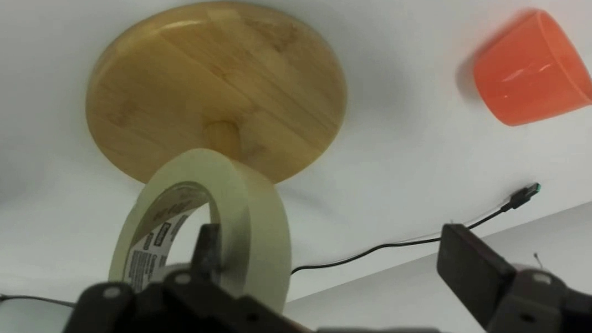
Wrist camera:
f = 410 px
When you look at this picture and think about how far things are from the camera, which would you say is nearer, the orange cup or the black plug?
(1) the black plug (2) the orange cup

2

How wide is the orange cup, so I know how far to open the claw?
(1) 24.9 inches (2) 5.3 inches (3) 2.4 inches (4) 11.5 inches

3

